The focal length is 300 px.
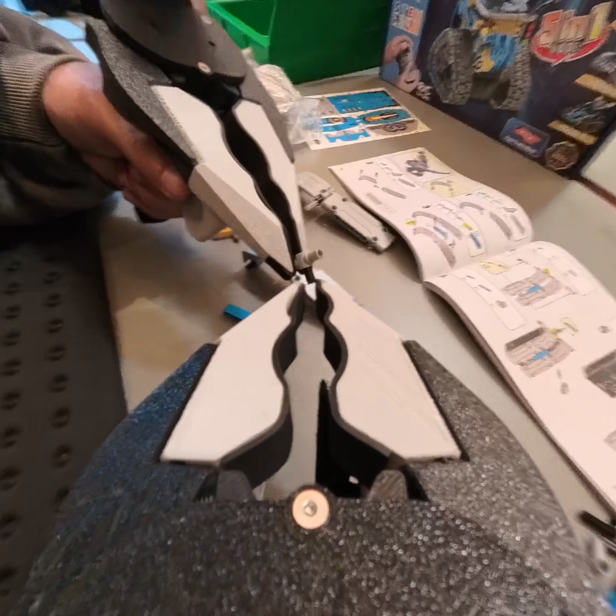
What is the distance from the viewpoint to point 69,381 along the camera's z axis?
181 mm

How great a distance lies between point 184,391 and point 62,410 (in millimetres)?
144

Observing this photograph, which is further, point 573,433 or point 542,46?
point 542,46

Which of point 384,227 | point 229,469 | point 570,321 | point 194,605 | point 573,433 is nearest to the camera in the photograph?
point 194,605

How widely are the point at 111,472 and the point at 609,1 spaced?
0.466 meters

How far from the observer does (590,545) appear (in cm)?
15.7

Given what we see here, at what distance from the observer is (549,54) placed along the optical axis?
0.311 metres

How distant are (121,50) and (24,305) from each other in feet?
0.556

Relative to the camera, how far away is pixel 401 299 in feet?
0.811

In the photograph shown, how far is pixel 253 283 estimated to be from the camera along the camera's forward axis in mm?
251

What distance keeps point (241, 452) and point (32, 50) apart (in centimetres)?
28.7

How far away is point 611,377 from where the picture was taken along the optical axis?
20.8 cm

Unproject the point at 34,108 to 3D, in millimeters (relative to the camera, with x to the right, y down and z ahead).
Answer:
(-167, -122, 194)

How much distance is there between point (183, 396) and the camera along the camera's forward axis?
0.077 meters

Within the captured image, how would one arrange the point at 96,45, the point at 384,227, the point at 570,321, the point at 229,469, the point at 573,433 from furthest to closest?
the point at 384,227
the point at 570,321
the point at 573,433
the point at 96,45
the point at 229,469

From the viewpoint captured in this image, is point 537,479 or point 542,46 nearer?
point 537,479

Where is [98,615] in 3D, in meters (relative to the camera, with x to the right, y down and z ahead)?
(-0.028, 0.041, 0.040)

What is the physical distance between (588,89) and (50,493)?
52.8cm

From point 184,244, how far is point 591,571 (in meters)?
0.342

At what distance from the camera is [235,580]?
0.043 m

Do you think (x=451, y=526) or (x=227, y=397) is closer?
(x=451, y=526)

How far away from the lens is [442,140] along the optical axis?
0.391 meters

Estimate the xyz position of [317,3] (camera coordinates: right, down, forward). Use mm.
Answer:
(14, -382, 392)
